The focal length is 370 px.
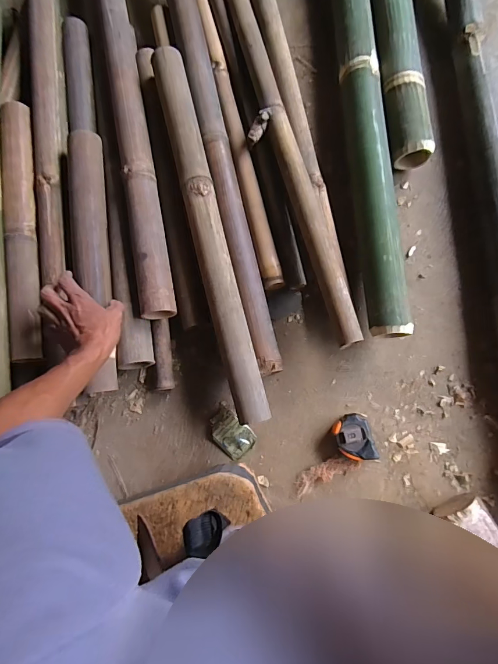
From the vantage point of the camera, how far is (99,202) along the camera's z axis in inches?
21.89

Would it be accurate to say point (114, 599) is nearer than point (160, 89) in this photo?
Yes

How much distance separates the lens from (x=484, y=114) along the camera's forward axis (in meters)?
0.576

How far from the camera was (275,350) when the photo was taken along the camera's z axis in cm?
56.8

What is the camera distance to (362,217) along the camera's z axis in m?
0.579

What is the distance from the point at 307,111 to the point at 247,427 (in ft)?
1.793

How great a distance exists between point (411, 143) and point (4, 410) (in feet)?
2.045

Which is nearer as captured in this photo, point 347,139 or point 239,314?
point 239,314

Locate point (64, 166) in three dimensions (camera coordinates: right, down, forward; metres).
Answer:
(-0.282, -0.253, 0.569)

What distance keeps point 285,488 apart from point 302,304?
293 mm

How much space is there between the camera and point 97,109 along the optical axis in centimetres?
61.5

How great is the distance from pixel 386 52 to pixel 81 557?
0.760m

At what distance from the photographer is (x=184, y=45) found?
23.80 inches

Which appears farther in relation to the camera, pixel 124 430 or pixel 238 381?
pixel 124 430

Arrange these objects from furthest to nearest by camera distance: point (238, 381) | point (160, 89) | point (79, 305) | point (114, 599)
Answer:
point (160, 89) → point (238, 381) → point (79, 305) → point (114, 599)

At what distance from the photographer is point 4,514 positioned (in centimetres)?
16.9

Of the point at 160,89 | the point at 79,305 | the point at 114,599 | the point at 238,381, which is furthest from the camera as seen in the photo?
the point at 160,89

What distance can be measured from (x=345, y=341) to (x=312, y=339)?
0.324 ft

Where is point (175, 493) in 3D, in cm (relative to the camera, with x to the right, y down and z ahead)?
(-9.7, 21.3, 48.9)

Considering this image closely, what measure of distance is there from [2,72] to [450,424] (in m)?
0.884

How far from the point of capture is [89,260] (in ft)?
1.777

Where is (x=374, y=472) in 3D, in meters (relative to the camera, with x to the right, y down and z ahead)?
(0.193, 0.215, 0.570)

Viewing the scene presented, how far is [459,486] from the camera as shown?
560 mm
